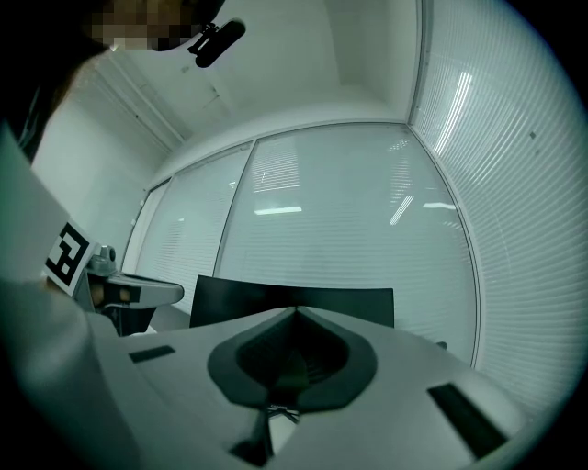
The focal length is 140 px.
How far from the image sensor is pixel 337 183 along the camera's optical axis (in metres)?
0.656

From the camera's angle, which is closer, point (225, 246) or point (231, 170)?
point (225, 246)

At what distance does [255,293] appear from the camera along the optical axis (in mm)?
362

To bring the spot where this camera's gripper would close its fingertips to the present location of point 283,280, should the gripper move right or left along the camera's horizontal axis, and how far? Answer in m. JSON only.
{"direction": "left", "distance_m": 0.042}

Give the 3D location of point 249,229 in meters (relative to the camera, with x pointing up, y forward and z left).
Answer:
(0.037, 0.693, 0.236)

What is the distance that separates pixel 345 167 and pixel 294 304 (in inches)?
27.64

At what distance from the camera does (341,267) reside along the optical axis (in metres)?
0.509

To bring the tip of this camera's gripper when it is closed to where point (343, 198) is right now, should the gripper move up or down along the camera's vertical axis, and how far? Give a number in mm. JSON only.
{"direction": "up", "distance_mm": 232}

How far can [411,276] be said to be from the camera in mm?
419

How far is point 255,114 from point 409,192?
5.970 ft

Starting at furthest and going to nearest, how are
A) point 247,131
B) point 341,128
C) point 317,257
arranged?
point 247,131, point 341,128, point 317,257

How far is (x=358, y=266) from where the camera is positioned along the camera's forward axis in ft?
1.611

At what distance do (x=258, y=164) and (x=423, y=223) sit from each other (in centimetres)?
101.0

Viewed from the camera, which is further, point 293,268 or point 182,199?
point 182,199

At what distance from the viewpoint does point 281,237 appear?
62.6cm

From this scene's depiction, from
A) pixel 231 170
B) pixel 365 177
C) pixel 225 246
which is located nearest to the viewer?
pixel 365 177

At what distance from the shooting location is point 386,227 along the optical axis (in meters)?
0.513

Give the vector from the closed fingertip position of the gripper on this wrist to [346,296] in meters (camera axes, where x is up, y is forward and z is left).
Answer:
(-0.109, 0.240, -0.146)

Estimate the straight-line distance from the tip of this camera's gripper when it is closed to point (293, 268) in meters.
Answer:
0.457

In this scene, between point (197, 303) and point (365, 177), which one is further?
point (365, 177)

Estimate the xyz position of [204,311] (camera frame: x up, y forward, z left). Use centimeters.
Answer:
(-22.4, 34.5, 27.3)

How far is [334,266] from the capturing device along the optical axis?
0.517m

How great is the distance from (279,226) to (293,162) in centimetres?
44.8

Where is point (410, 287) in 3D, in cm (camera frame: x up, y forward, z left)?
(-18.6, 40.7, -42.0)

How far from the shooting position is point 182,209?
999 millimetres

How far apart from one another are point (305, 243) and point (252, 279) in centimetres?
28.4

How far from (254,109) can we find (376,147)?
1710 mm
